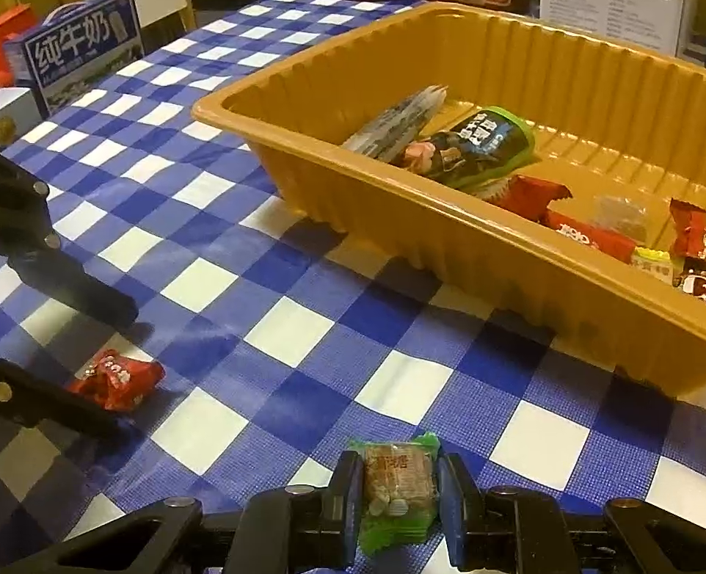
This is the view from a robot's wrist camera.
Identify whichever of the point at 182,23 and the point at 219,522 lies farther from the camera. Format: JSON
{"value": "point at 182,23"}

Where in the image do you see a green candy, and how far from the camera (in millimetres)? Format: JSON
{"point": [398, 491], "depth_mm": 128}

